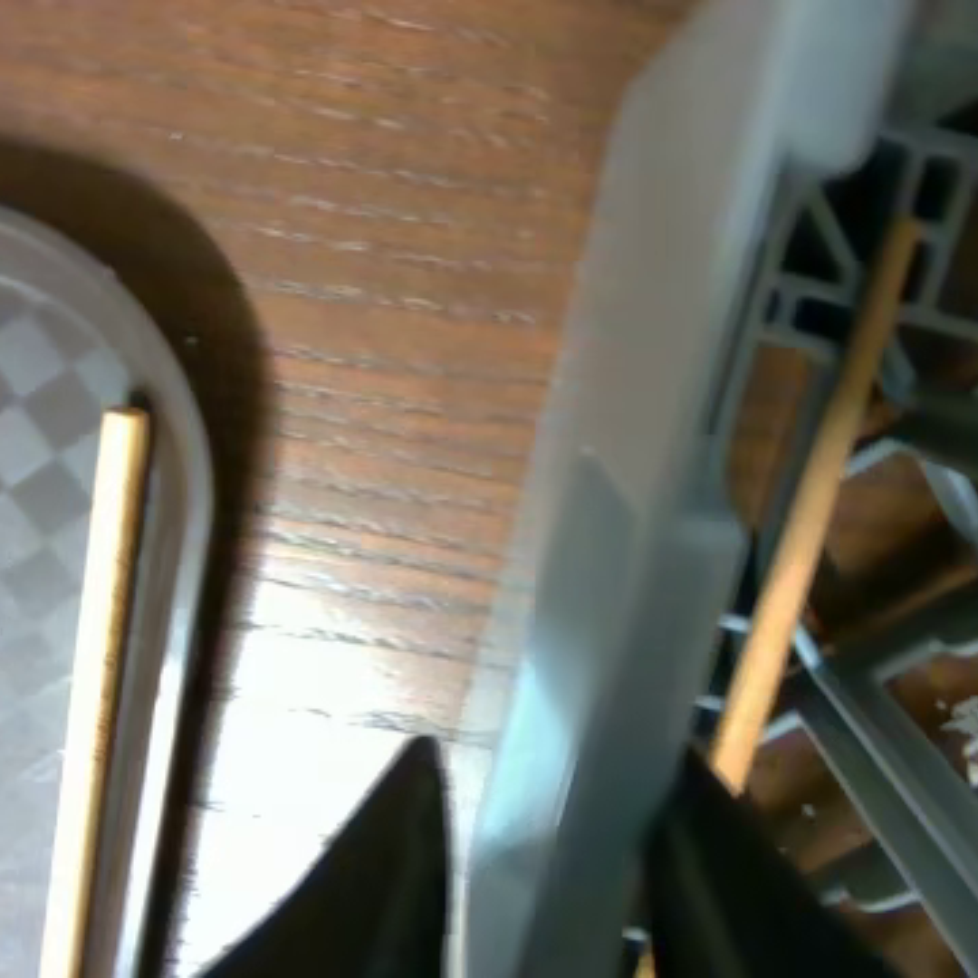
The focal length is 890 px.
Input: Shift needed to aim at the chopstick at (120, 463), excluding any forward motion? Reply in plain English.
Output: Relative to where the gripper currently aims, the chopstick at (120, 463) lies 7.6 centimetres to the left and 0.7 centimetres up.
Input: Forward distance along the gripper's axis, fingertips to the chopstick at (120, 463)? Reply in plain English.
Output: The axial distance from the jaws to the chopstick at (120, 463) is 7.9 centimetres.
